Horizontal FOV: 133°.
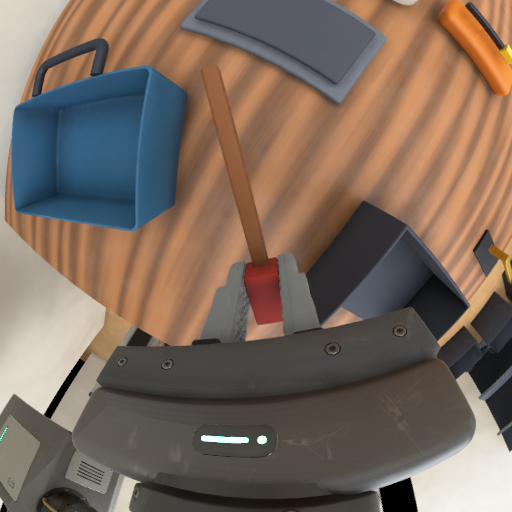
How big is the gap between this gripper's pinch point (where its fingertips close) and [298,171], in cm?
13.3

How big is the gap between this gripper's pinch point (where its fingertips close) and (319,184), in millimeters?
136

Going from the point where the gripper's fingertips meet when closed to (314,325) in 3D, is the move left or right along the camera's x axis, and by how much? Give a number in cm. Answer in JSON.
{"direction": "right", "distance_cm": 1.7}

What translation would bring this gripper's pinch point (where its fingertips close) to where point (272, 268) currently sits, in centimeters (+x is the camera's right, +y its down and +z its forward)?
(0.4, -0.2, -1.9)

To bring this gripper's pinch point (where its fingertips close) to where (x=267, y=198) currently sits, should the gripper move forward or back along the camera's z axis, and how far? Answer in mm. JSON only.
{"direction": "forward", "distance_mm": 89}

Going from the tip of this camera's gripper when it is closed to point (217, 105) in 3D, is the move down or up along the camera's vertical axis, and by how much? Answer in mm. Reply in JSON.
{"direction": "up", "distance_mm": 91}

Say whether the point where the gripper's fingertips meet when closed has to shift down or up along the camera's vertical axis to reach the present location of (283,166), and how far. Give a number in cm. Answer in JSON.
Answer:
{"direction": "up", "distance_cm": 10.7}

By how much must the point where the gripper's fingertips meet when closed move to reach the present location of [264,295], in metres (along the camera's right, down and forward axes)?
(0.000, 0.014, -0.020)

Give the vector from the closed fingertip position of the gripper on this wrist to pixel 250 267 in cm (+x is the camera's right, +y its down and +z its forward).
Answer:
(-0.9, -0.3, -1.1)

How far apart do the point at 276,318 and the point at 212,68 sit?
157 millimetres

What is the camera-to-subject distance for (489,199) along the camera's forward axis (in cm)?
20.9

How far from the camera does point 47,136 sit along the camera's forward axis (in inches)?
7.03

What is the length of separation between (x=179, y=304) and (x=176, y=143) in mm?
223

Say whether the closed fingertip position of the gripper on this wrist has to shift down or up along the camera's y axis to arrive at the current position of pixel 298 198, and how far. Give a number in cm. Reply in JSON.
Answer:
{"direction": "up", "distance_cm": 7.4}

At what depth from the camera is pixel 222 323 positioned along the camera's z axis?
0.308ft

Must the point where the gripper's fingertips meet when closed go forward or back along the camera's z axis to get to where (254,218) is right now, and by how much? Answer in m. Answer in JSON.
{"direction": "back", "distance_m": 0.026}

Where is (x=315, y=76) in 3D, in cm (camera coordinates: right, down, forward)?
(6.2, -18.6, 17.0)

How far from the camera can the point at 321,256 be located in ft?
0.85

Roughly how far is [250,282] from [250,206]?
1.73 inches

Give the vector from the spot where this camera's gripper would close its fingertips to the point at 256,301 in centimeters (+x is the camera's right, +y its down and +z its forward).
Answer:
(-0.5, 1.8, -1.7)
